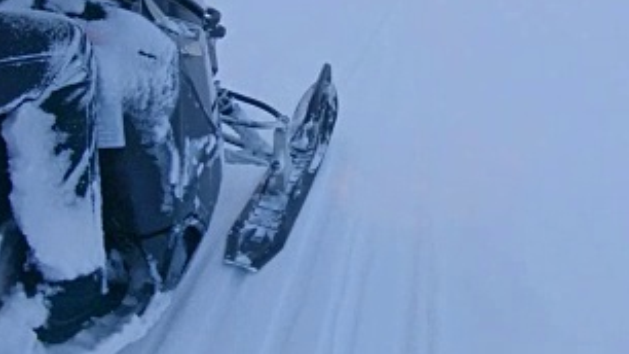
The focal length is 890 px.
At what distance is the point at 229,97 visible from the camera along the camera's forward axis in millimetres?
3641

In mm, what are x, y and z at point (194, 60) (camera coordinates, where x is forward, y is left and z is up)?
(2684, 359, 349)

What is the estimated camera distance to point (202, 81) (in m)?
2.74

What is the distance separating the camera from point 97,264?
2.17m

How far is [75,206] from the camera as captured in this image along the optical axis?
208cm

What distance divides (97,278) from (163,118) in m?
0.43

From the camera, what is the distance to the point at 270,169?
341 centimetres

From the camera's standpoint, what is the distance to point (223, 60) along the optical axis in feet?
17.9

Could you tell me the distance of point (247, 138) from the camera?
346 cm

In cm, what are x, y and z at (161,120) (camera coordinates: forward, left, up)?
(230, 39, 15)

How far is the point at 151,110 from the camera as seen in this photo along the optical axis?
2273 millimetres

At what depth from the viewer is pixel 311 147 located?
3742 mm

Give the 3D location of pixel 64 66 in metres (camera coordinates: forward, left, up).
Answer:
(1.94, 0.53, 0.24)
